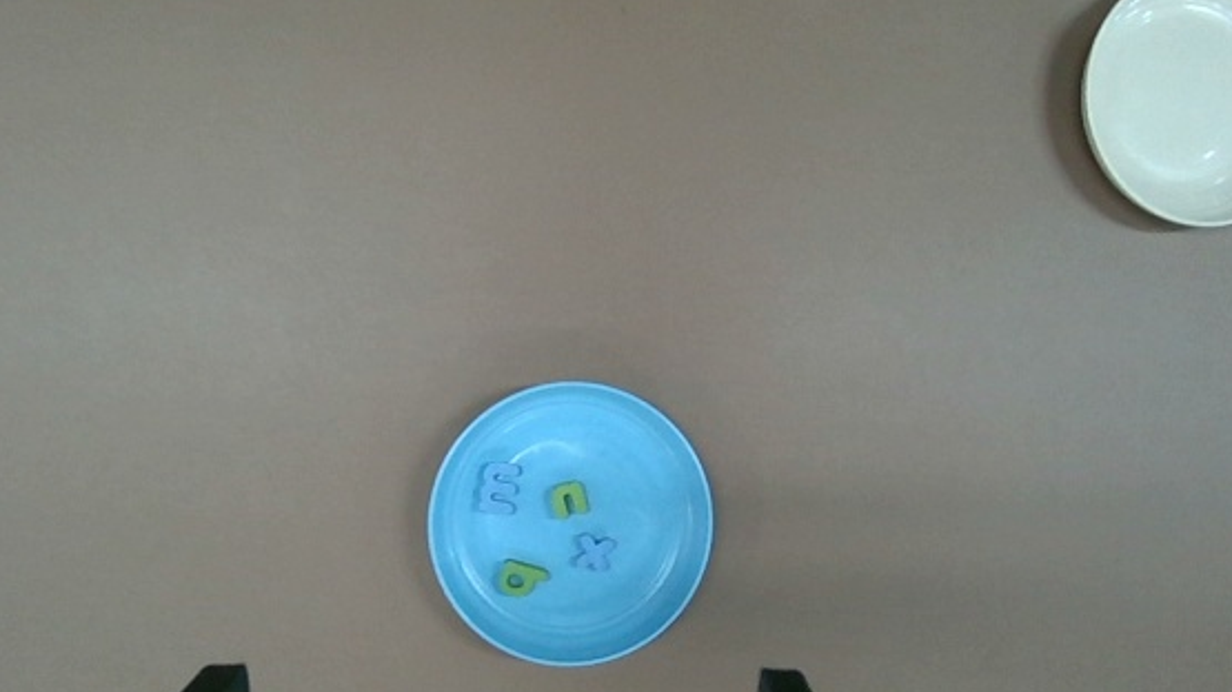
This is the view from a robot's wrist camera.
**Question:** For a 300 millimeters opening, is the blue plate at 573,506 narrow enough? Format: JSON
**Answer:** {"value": true}

